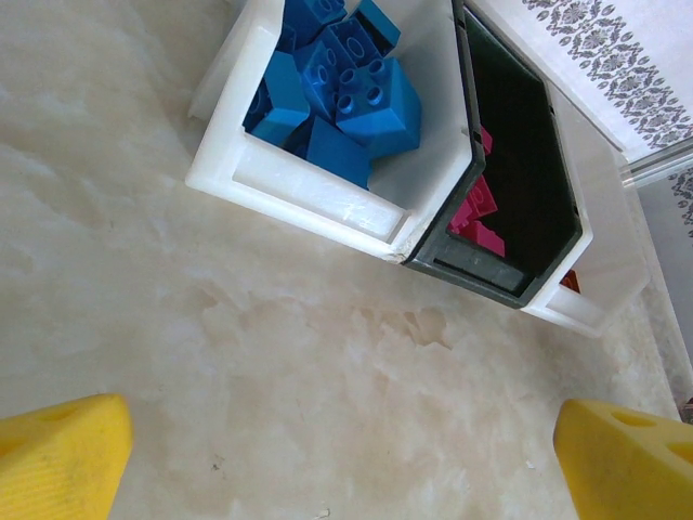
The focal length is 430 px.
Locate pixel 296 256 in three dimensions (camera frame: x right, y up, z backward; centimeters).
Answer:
(-2.3, 0.4, -22.5)

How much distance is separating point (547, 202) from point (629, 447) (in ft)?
0.885

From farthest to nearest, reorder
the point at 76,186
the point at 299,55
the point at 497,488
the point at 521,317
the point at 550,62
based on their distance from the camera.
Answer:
the point at 550,62 > the point at 521,317 > the point at 497,488 > the point at 299,55 > the point at 76,186

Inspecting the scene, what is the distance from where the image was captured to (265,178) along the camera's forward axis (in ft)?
0.581

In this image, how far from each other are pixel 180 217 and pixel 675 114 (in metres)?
0.841

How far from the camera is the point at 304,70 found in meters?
0.211

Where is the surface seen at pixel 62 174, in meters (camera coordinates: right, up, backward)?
(-0.108, 0.035, -0.165)

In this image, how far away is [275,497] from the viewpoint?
177mm

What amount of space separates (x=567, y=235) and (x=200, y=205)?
240mm

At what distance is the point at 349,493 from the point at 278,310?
0.304ft

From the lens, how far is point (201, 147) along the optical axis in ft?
0.548

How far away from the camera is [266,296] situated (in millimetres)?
206

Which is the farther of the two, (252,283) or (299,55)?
(299,55)

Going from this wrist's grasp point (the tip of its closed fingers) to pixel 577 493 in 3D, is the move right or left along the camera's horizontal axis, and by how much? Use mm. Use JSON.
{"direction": "right", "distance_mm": 49}

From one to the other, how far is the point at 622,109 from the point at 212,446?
0.804 metres

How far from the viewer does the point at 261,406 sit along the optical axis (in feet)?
0.611

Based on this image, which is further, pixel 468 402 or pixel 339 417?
pixel 468 402

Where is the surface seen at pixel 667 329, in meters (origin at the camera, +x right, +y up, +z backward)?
(0.469, -0.095, -0.602)

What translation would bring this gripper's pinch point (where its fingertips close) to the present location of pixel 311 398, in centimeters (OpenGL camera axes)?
(-1.4, -3.0, -11.0)

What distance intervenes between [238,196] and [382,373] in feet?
0.414

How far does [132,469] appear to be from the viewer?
0.488 feet

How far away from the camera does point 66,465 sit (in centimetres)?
7.4

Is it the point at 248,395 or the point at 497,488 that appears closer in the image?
the point at 248,395

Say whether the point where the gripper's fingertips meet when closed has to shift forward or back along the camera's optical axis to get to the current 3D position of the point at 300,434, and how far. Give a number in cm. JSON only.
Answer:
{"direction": "forward", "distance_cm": 10.0}

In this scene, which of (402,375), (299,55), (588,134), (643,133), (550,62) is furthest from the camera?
(643,133)

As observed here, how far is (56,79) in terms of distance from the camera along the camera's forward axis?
0.175m

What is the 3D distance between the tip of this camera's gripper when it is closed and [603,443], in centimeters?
5.1
